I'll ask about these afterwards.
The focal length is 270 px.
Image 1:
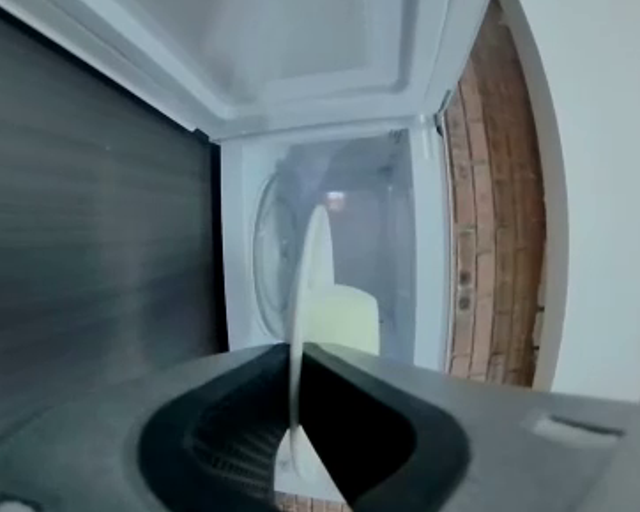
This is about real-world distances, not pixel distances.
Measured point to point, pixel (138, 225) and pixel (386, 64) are 9 inches apart.
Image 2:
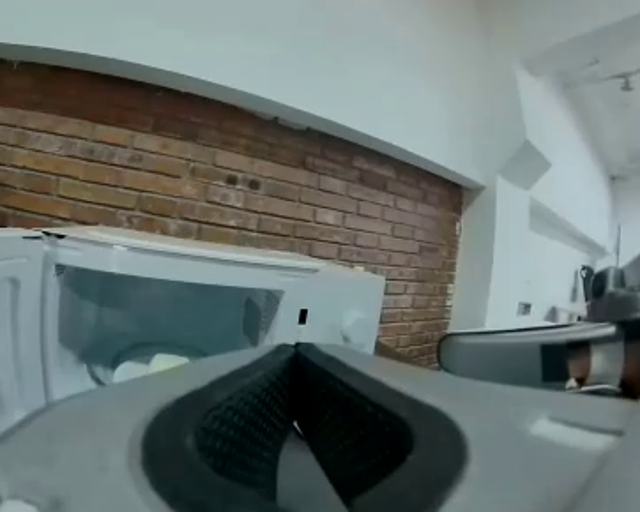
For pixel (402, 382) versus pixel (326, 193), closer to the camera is pixel (402, 382).
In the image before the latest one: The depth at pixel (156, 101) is 7 inches.
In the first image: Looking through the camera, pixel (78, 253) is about 6 inches away.
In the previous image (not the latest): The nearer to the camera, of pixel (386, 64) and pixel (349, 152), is pixel (386, 64).
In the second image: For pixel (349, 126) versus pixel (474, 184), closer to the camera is pixel (349, 126).
